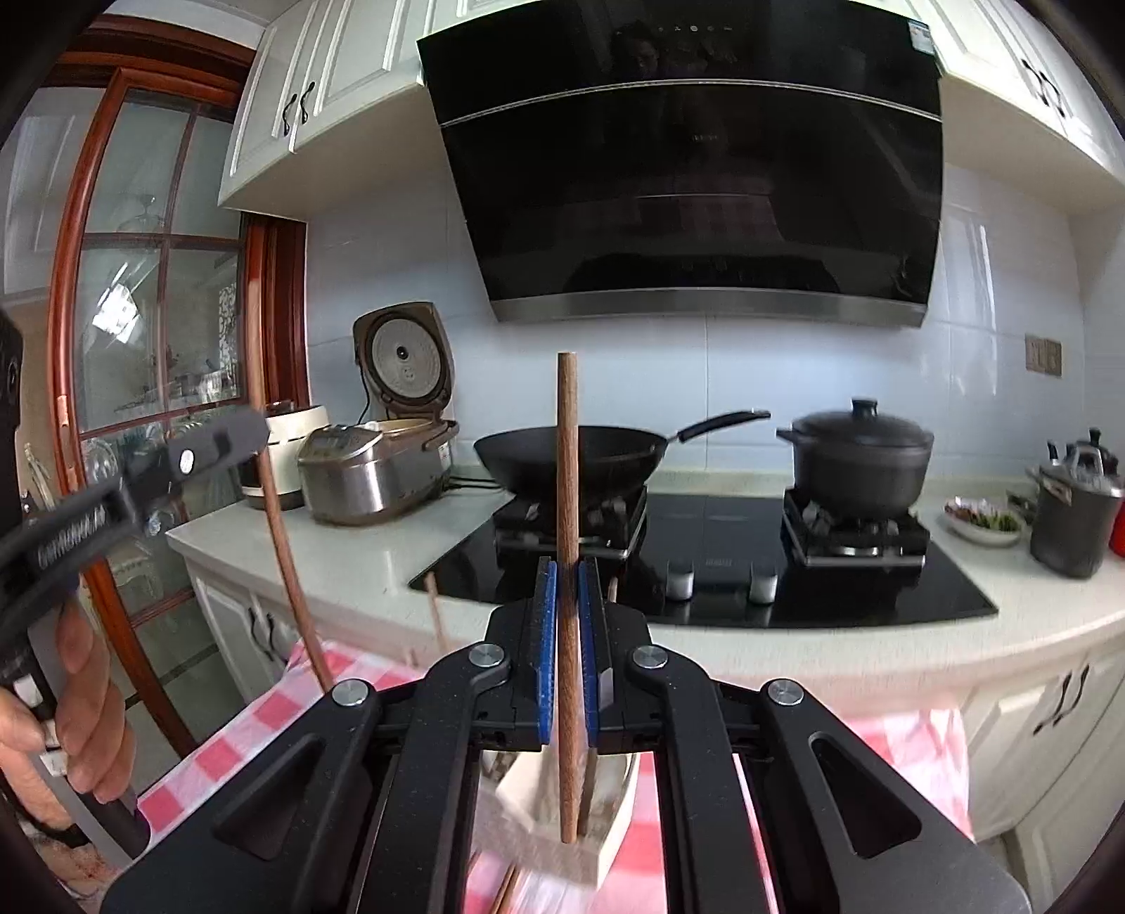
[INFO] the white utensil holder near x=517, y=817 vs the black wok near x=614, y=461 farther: the black wok
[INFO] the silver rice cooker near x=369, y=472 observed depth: 29.6 in
